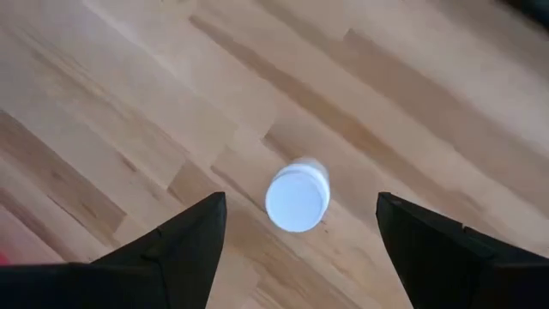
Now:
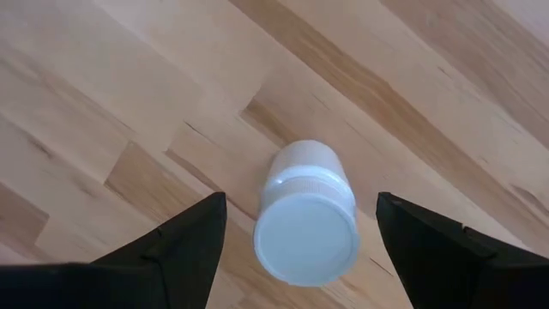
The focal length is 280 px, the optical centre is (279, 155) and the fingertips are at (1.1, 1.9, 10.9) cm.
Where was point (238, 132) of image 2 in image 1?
[259, 152]
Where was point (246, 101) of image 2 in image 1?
[265, 131]
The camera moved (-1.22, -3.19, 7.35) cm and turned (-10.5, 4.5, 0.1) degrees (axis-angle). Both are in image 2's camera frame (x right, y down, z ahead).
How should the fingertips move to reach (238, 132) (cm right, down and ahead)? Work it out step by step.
Same point in image 1: (259, 152)
Lens distortion: small
Without the rotation = (259, 152) rotated by (10.5, -4.5, -0.1) degrees = (236, 100)
Shift in y = 100 - 132 = -32 px
Pixels from centre = 100 - 155 = -55 px
Depth = (focal length * move down - pixels from centre * move ahead) / shift = (280 * (-3.19) - (-55) * 7.35) / (-32) = (-893.2 - (-404.25)) / (-32) = -488.95 / (-32) = 15.3 cm
Right of the camera = (x - centre x) * depth / focal length = (238 - 279) * 15.3 / 280 = -2.2 cm
Down from the camera = (y - centre y) * depth / focal length = (132 - 155) * 15.3 / 280 = -1.3 cm
Offset = (right, down, depth) - fingertips = (-2.2, -1.3, 15.3) - (1.1, 1.9, 10.9) = (-3.3, -3.2, 4.4) cm
Between the fingers? no
